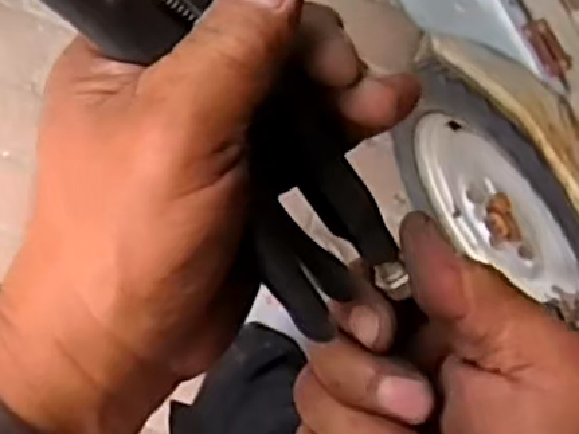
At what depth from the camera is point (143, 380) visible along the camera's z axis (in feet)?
0.771

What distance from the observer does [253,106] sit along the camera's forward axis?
0.228 meters

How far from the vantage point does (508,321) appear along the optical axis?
11.15 inches

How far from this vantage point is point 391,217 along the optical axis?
140.6 cm

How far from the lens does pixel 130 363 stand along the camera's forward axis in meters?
0.225

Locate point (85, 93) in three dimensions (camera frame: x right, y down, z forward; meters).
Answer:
(-0.055, -0.033, 0.225)

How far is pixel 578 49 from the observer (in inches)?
28.66

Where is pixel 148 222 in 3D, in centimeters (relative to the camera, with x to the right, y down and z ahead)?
(-3.5, 0.1, 21.1)

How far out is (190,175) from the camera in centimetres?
21.3

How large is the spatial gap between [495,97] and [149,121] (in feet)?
2.390

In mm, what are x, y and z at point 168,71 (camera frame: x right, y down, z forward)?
(-32, -38, 222)

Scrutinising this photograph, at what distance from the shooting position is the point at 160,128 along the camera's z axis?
8.35 inches

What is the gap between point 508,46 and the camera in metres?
0.801
